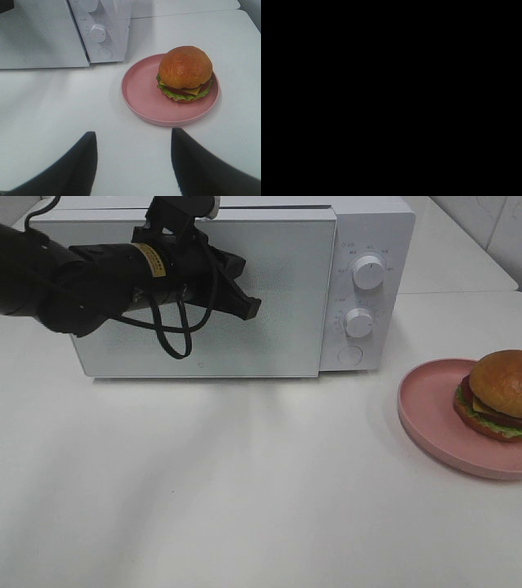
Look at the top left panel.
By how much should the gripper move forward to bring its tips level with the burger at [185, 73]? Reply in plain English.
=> Projected onto the approach axis, the distance from the fingertips to the burger at [185, 73] comes to 9.5 in.
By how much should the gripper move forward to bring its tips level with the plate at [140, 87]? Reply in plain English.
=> Projected onto the approach axis, the distance from the fingertips to the plate at [140, 87] comes to 12.8 in.
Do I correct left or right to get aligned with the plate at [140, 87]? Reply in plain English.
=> To reach the plate at [140, 87], the hand has to go right.
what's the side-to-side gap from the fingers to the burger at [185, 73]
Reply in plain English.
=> The TCP must translate sideways to align with the burger at [185, 73], by 3.3 in right.
